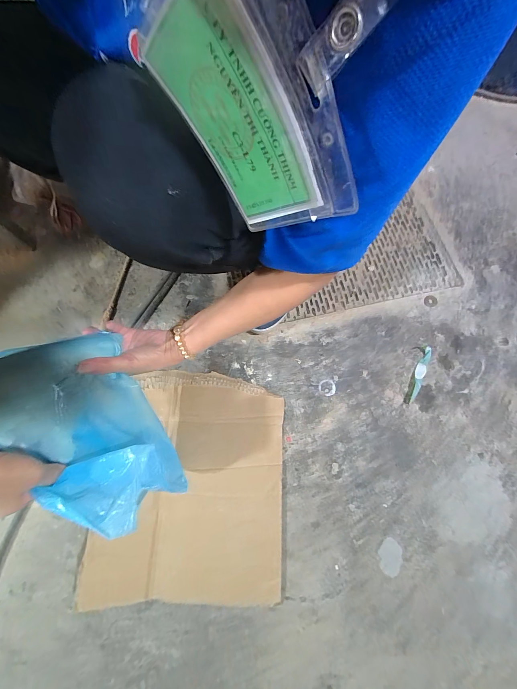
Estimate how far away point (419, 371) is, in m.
0.461
